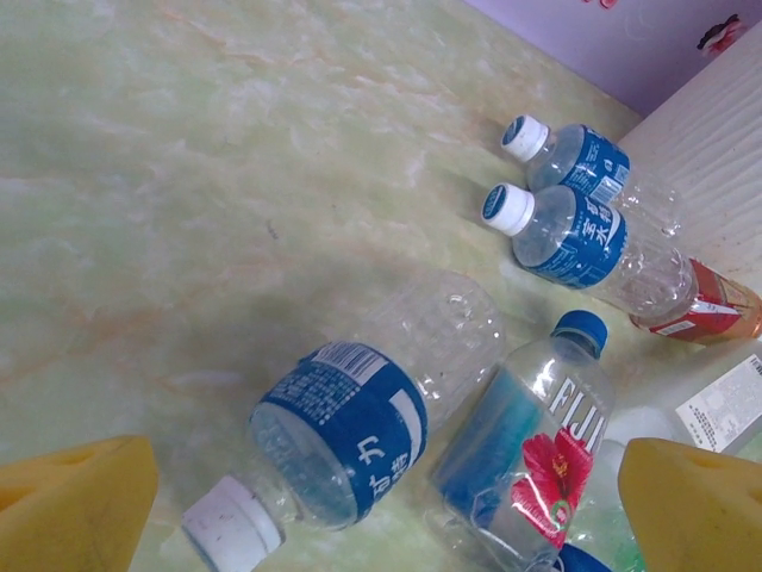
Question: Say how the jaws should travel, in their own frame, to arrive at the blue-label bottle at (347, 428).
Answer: 1.4 cm left; 5.3 cm down; 5.2 cm forward

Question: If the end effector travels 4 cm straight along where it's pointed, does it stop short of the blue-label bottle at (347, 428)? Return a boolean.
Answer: True

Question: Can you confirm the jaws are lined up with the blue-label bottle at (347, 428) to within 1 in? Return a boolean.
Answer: False

